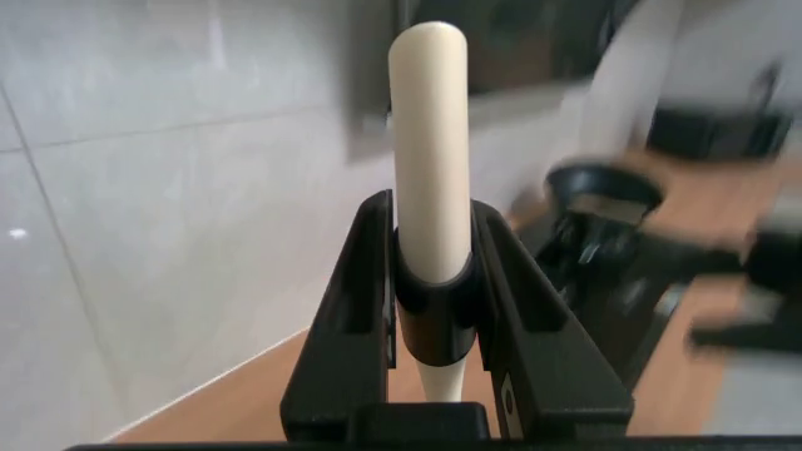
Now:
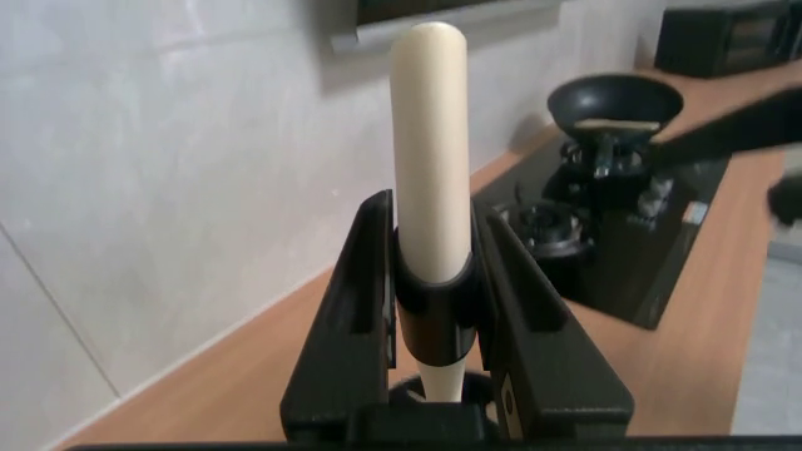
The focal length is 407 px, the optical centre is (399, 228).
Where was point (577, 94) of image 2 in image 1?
[570, 178]
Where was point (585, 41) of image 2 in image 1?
[584, 126]
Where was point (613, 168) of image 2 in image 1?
[599, 249]
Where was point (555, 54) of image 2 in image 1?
[556, 135]
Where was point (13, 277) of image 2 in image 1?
[68, 301]
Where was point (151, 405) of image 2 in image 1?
[161, 428]
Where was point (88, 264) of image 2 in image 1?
[129, 294]
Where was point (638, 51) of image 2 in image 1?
[631, 136]
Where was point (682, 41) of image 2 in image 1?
[671, 133]
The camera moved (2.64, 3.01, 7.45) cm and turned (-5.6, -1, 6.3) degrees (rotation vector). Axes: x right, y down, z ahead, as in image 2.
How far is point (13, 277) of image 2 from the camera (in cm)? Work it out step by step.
Match in image 1: (68, 301)
Lens distortion: too large to triangulate
Depth ≈ 41.6 cm
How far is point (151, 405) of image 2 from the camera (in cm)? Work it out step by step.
Match in image 1: (161, 428)
Lens distortion: small
Corrected for the turn = (161, 428) rotated by (5.6, 1, -6.3) degrees = (201, 402)
Shift in x = 201 - 151 = 50 px
Pixels from centre = 201 - 399 = -198 px
Depth = (focal length · move right - pixels from centre · move ahead) / shift = (407 · 2.64 - (-198) · 7.45) / 50 = (1074.48 - (-1475.1)) / 50 = 2549.58 / 50 = 51.0 cm
